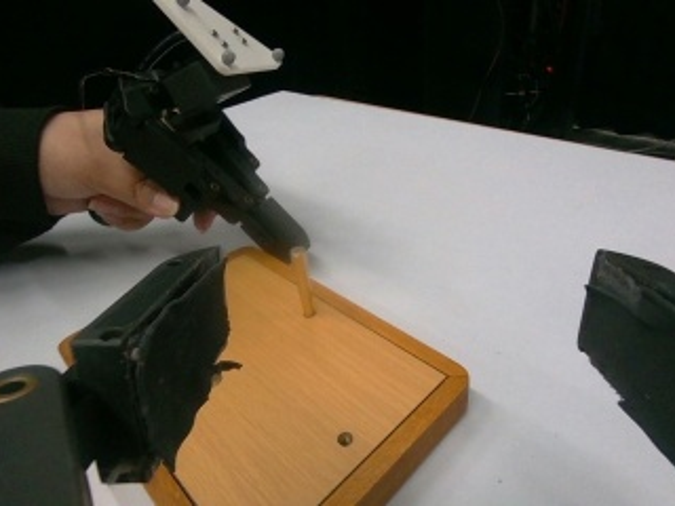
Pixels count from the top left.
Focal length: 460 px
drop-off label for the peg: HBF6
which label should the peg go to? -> label HBF6
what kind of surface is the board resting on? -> it's resting on a plain white tabletop.
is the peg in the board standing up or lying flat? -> it's standing upright in the board.
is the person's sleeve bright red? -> no, the sleeve is black.
So how far away from us is point (412,100) in this picture in cm? -> It's roughly 173.4 cm from the lens.
For point (562,437) and the thin peg at pixel (300,285), whose distance to the camera is larger? -> That would be the thin peg at pixel (300,285).
How far does the camera sit from point (439,100) in cm? -> Depth: 169.2 cm.
